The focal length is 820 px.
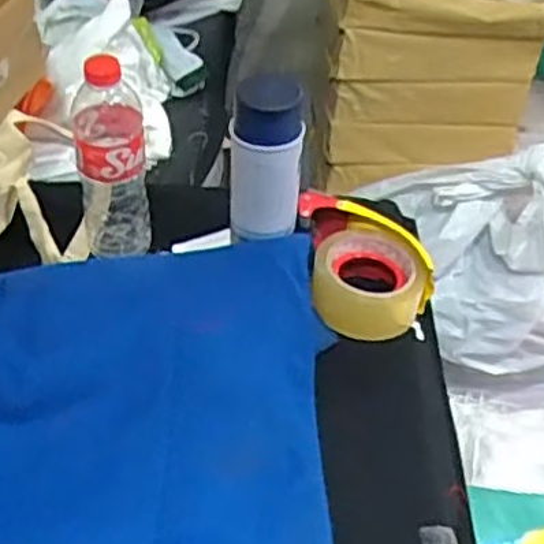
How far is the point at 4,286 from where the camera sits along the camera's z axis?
27.15 inches

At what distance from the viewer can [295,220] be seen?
791 millimetres

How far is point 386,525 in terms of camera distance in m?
0.619

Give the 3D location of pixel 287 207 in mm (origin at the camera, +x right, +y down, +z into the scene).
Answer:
(15, -61, 777)

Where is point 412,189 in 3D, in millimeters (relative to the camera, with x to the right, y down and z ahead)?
(226, -135, 1347)

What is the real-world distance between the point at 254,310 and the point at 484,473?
567 mm

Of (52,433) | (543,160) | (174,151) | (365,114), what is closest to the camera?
(52,433)

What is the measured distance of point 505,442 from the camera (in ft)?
3.824

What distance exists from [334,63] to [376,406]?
0.773 meters

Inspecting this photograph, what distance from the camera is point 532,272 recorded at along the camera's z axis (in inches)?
51.20

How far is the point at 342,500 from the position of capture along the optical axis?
2.057ft

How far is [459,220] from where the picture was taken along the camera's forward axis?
1.301 m

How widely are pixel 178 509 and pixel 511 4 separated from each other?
37.59 inches

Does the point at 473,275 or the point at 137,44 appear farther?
the point at 473,275

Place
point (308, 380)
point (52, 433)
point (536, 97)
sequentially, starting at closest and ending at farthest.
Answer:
point (52, 433) < point (308, 380) < point (536, 97)

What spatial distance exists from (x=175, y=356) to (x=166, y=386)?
2.9 cm

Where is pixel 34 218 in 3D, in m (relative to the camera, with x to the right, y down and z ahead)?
(-0.213, -0.048, 0.726)

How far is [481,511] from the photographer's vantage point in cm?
94.3

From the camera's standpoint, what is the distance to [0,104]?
0.775m

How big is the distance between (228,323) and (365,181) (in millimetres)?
816

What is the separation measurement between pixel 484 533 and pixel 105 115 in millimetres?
597

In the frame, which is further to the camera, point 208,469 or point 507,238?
point 507,238

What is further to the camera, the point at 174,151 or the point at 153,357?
the point at 174,151
